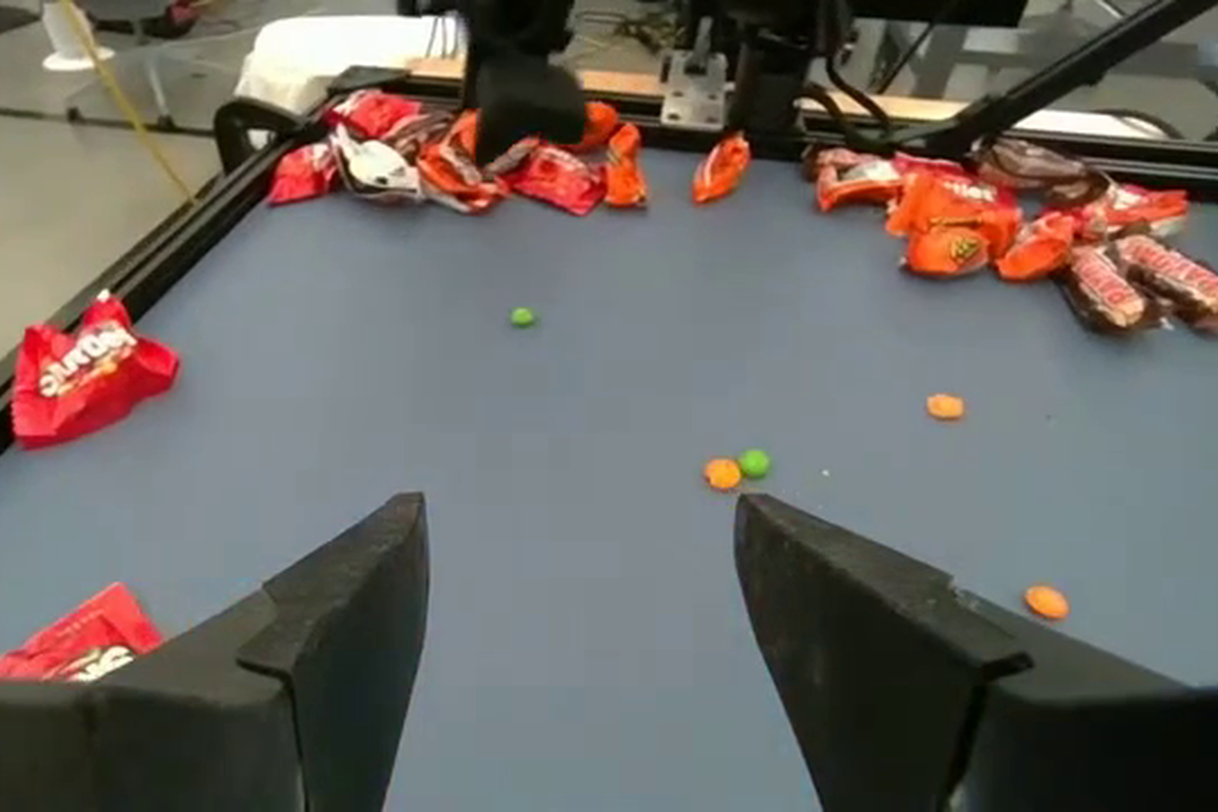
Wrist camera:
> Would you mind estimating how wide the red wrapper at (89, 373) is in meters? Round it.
Roughly 0.05 m.
